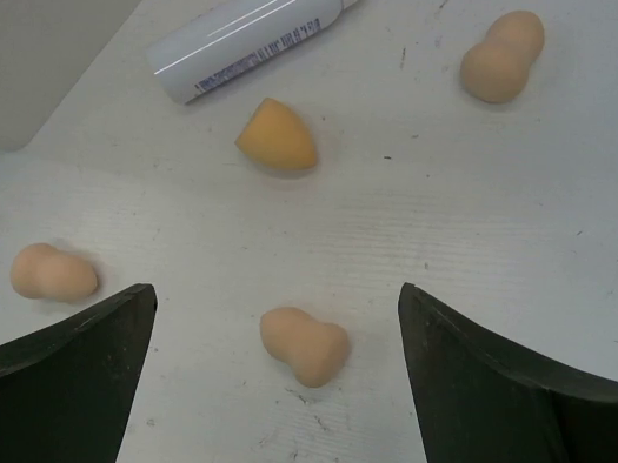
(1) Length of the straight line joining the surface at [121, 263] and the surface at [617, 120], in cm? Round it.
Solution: 33 cm
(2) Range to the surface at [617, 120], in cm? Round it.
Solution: 28 cm
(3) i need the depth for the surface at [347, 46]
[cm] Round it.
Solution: 32 cm
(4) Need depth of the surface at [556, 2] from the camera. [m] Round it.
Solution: 0.30 m
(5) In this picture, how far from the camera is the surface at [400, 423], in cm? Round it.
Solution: 27 cm
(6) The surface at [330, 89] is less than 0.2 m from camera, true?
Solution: nope
